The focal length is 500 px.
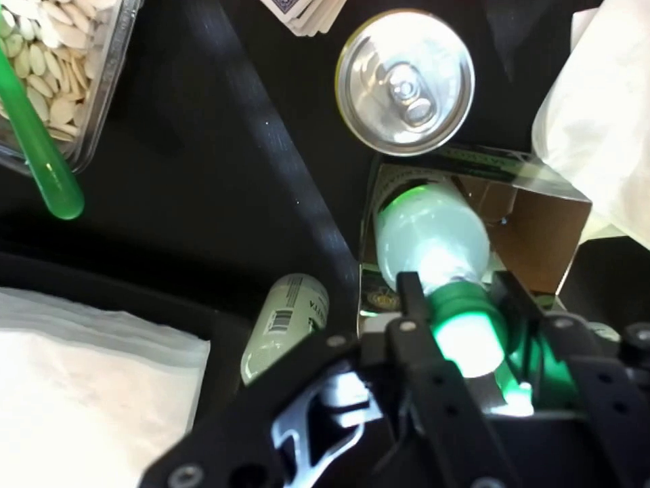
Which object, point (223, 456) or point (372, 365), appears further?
point (372, 365)

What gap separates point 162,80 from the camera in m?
0.348

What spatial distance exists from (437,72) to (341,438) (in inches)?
5.57

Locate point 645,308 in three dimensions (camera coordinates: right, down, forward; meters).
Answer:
(0.259, 0.052, 0.380)

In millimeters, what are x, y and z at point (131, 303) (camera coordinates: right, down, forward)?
(-140, 43, 376)

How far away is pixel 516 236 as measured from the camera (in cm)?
31.5

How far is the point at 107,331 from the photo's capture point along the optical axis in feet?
1.179

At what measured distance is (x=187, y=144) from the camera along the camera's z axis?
14.36 inches

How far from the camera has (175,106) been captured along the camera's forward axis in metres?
0.355

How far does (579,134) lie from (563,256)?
4.55 inches

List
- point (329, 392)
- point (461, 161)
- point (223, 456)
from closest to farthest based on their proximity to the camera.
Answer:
1. point (223, 456)
2. point (329, 392)
3. point (461, 161)

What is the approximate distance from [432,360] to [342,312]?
308mm

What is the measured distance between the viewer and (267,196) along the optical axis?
0.375m

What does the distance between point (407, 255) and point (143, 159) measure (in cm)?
25.3

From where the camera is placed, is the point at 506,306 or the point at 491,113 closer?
the point at 506,306

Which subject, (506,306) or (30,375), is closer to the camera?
(506,306)

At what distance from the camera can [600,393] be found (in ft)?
0.290

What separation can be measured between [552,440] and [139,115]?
0.345m

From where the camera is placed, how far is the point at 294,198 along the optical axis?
37.4cm

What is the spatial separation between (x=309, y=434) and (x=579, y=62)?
307 mm

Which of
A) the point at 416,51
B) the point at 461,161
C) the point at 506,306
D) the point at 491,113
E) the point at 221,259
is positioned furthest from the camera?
the point at 221,259

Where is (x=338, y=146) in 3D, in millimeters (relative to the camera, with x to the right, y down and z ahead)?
(10, -69, 355)

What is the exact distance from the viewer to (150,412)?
351 millimetres
